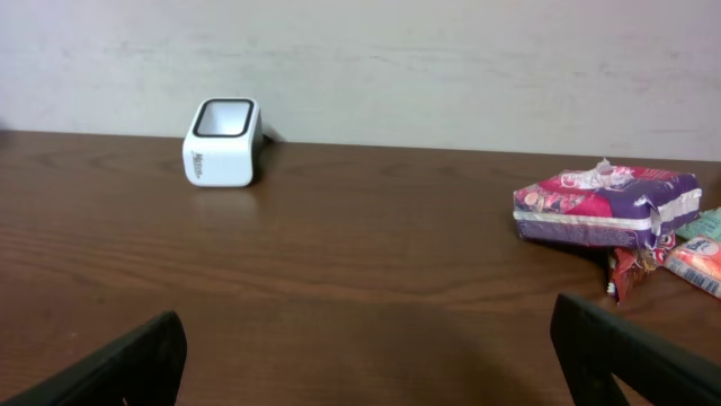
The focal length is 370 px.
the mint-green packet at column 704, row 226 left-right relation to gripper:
right
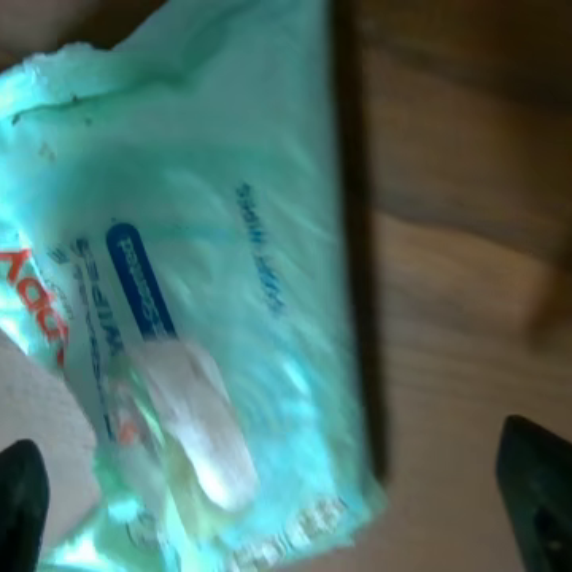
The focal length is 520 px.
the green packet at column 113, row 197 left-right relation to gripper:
left
